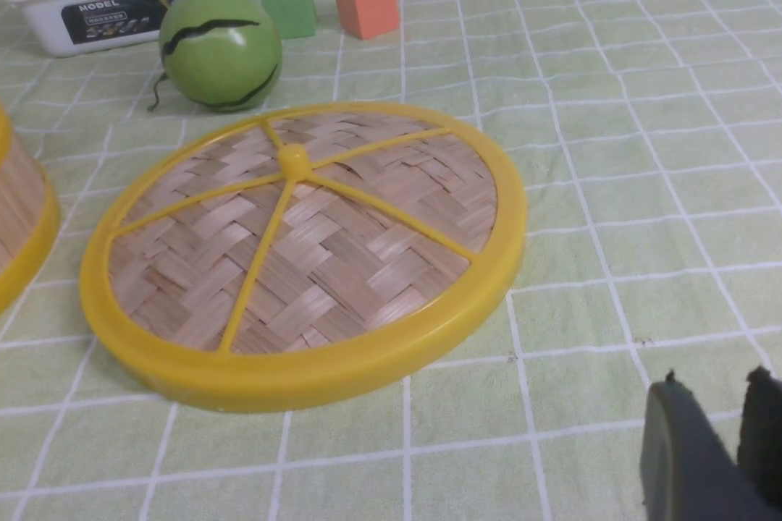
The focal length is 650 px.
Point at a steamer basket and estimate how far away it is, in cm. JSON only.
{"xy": [304, 255], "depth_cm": 28.7}
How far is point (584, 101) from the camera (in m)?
0.417
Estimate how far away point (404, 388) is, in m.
0.267
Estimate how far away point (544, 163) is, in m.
0.373
